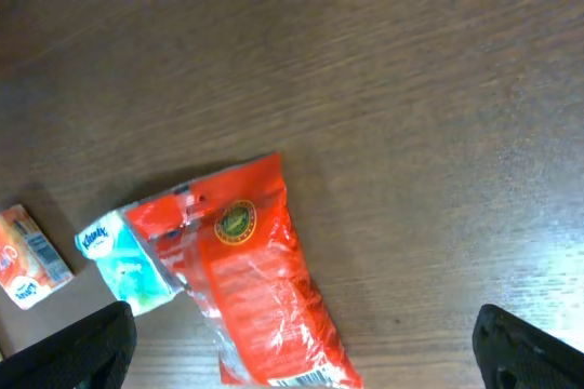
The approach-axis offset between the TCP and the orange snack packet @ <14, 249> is 0.16 m.
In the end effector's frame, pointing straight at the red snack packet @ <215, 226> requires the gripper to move down.
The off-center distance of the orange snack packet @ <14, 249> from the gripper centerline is 0.23 m to the left.
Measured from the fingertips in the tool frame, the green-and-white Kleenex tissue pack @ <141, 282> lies 0.11 m to the left, 0.09 m down and 0.12 m forward.
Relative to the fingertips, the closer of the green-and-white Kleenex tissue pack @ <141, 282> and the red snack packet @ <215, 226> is the red snack packet.
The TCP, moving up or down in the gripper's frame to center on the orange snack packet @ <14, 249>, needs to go 0.09 m down.
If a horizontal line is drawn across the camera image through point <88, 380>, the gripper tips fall above it.
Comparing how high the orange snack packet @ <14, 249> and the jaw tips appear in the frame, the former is higher.
